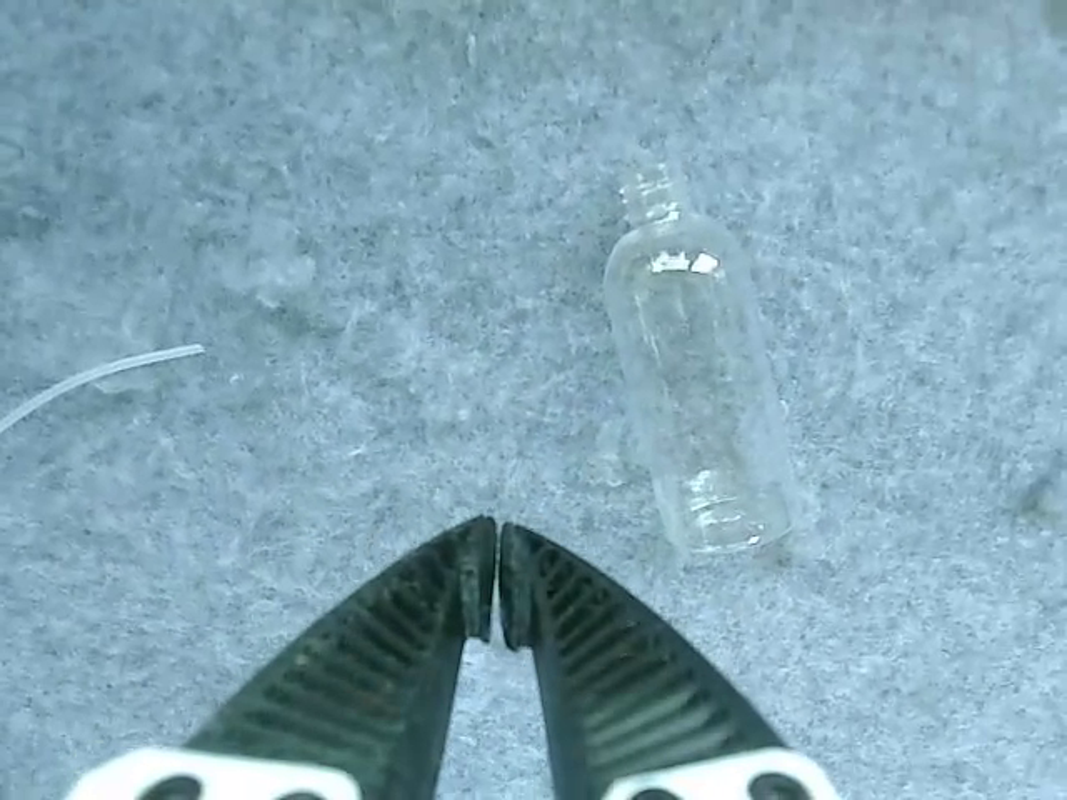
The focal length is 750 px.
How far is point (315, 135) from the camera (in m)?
0.228
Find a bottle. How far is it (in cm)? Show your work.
Pixel: (679, 292)
Endpoints: (651, 168), (736, 550)
Size in pixels = √((736 − 651)² + (550 − 168)²) = 391 px
Actual size ≈ 12.9 cm
Depth = focal length × actual size ÷ size in pixels = 750 × 12.9 ÷ 391 = 24.7 cm
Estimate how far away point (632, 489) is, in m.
0.251
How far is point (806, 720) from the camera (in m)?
0.269
